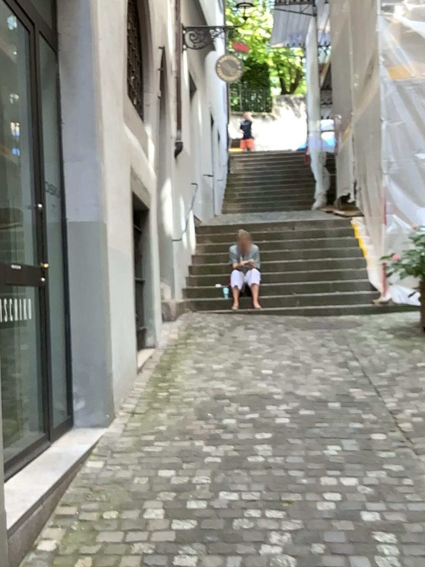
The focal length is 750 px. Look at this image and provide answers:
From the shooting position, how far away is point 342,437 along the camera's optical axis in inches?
168

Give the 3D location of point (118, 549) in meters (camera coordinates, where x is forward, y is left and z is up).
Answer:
(2.92, 0.36, -1.03)

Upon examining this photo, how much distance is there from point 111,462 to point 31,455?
0.43 metres

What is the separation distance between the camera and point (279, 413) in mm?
4843

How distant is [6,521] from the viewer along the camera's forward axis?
2741 millimetres

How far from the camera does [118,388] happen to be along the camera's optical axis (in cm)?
486

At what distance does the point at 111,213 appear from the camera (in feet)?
16.1

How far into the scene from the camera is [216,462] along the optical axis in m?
3.92

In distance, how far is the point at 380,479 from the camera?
11.7ft

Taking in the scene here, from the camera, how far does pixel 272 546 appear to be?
2906 millimetres

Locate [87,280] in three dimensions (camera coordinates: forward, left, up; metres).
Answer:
(4.77, 0.79, 0.02)

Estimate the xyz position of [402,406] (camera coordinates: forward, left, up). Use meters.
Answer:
(4.84, -1.23, -0.80)

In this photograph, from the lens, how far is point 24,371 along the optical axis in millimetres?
4207
